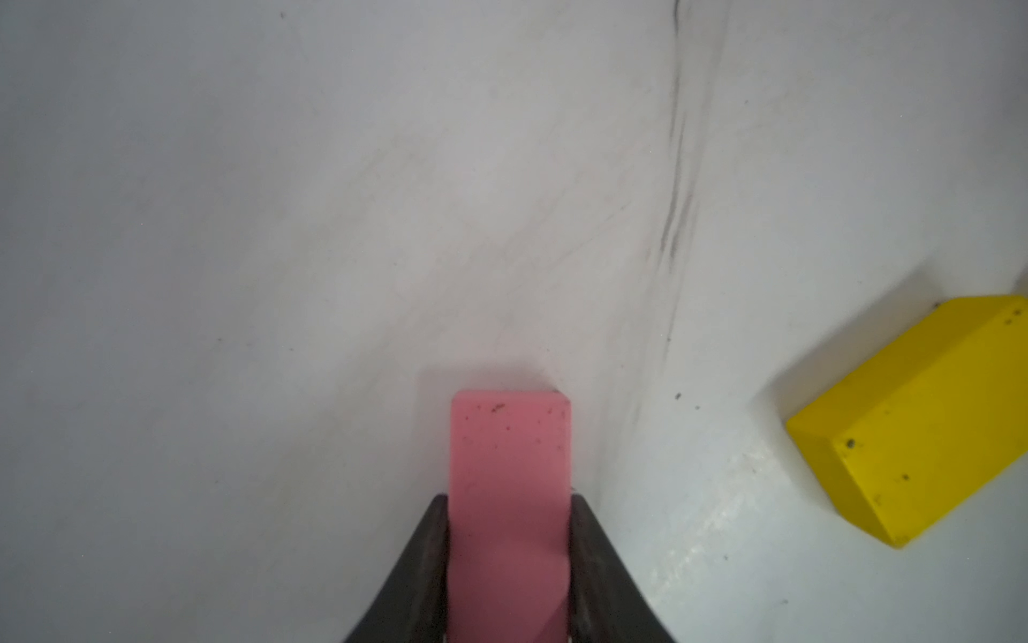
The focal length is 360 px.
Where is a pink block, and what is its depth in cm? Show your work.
Position in the image: (508, 574)
Endpoints: (449, 516), (569, 518)
Size in the image = √((569 − 449)² + (518 − 516)²) = 120 px
True size ≈ 2.8 cm
Depth = focal length × true size / size in the image = 360 × 2.8 / 120 = 8.4 cm
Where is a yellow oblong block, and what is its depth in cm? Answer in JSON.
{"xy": [915, 430], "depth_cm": 8.5}
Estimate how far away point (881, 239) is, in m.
0.100
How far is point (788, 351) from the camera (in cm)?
9.9
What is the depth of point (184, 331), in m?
0.100
